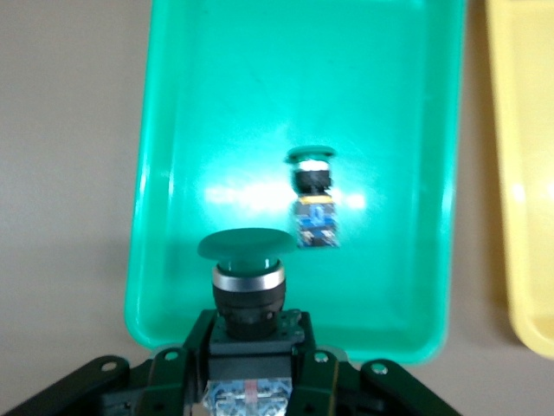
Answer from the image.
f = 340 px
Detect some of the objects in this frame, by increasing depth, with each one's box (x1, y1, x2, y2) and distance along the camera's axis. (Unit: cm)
green plastic tray: [126, 0, 465, 363]; 28.4 cm
yellow plastic tray: [487, 0, 554, 359]; 29.7 cm

